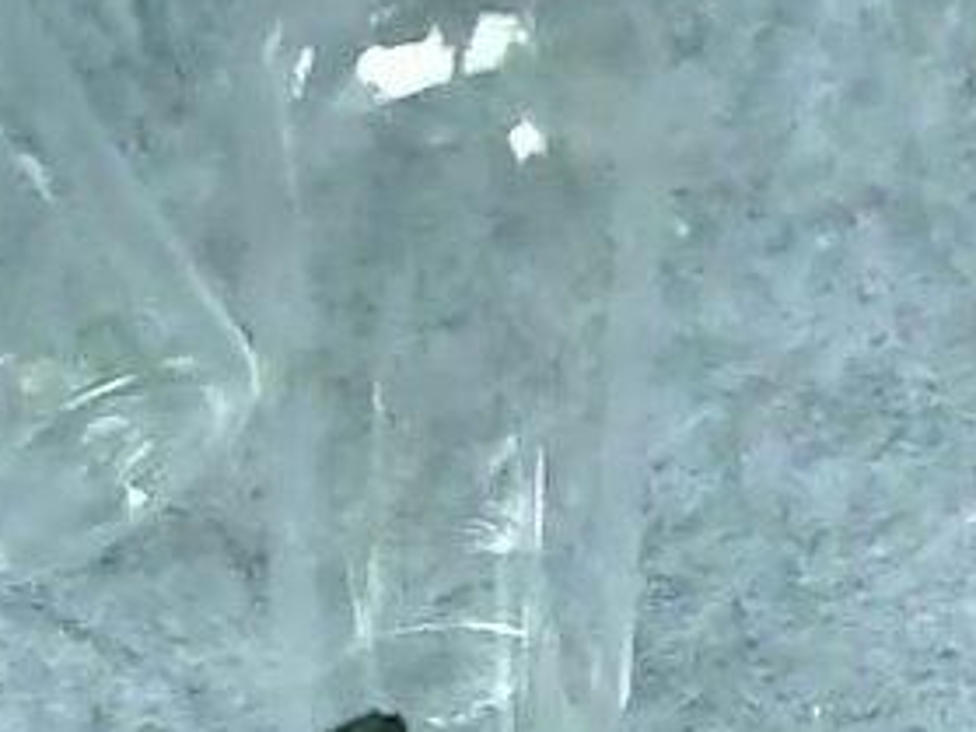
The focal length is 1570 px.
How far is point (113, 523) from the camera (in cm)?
19.7
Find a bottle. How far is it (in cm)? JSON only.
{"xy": [460, 194], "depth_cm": 17.9}
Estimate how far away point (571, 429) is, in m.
0.19
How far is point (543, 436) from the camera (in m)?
0.19
